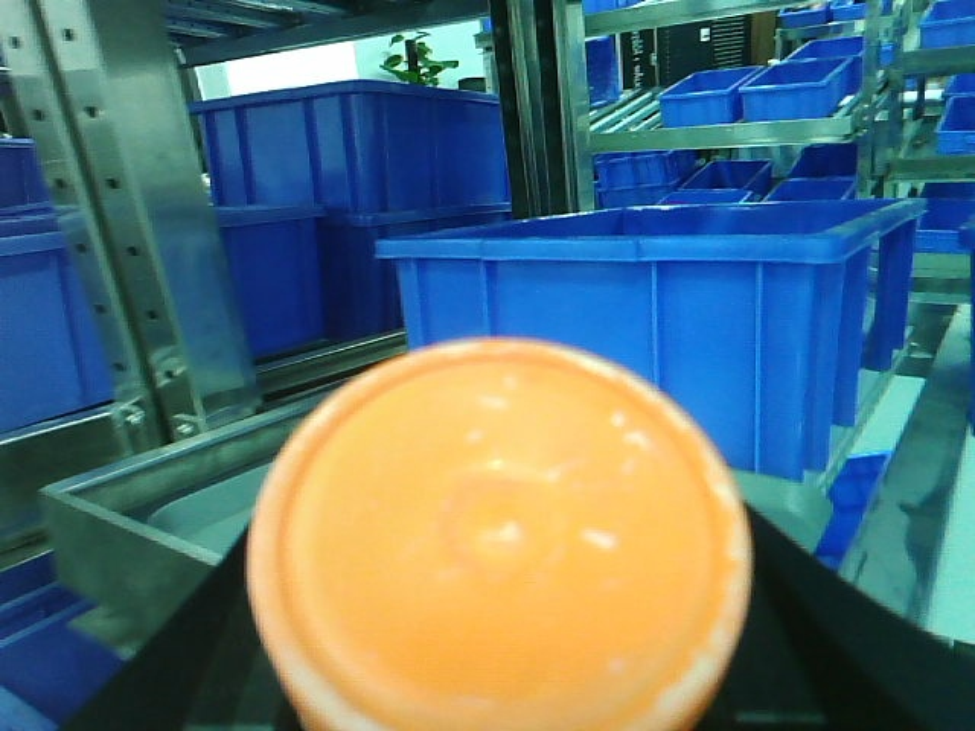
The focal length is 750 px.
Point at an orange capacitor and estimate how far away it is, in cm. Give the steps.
Position in the image: (500, 533)
Edge pixels: (250, 534), (750, 534)
Span in the image = 750 − 250 = 500 px
True span ≈ 5.6 cm
Depth = focal length × true span / span in the image = 750 × 5.6 / 500 = 8.4 cm
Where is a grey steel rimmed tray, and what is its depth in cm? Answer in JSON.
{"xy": [139, 527], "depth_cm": 46.4}
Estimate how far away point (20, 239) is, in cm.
67.5
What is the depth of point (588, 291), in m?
0.535
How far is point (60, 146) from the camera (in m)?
0.609
